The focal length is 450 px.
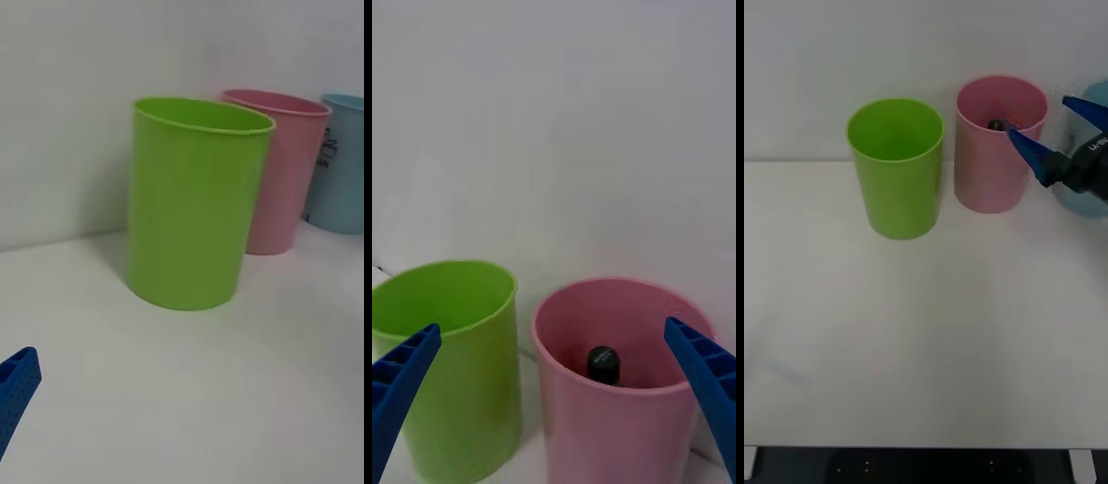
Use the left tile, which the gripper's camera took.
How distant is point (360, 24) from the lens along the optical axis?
2.461 feet

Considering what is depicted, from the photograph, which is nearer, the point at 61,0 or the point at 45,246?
the point at 61,0

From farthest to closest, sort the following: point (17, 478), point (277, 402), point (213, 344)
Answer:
point (213, 344) → point (277, 402) → point (17, 478)

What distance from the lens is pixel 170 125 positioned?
0.42 meters

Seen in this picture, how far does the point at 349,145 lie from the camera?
2.194ft

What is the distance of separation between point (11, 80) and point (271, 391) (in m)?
0.42

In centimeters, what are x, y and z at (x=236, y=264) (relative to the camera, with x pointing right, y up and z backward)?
(6.2, -2.6, -51.3)

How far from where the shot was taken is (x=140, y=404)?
0.39 meters

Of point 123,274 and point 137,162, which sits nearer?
point 137,162

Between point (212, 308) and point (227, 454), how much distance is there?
0.618 ft

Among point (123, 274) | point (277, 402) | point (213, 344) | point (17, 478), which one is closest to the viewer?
point (17, 478)

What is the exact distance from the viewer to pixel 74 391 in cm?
39.5

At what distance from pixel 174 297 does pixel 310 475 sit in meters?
0.23

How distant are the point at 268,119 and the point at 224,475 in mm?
359

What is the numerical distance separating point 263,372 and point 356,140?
40.8 cm

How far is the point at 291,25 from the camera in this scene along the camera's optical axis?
0.67 meters

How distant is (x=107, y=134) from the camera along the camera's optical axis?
59.3 cm

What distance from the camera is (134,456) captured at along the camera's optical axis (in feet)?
1.14

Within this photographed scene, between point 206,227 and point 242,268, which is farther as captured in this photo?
point 242,268

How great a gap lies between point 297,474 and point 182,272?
0.737ft

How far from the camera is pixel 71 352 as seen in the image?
0.44 metres

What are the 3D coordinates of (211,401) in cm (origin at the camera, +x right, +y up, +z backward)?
(2.6, -13.9, -39.7)

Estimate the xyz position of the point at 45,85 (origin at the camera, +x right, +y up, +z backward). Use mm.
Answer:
(-157, 180, -521)
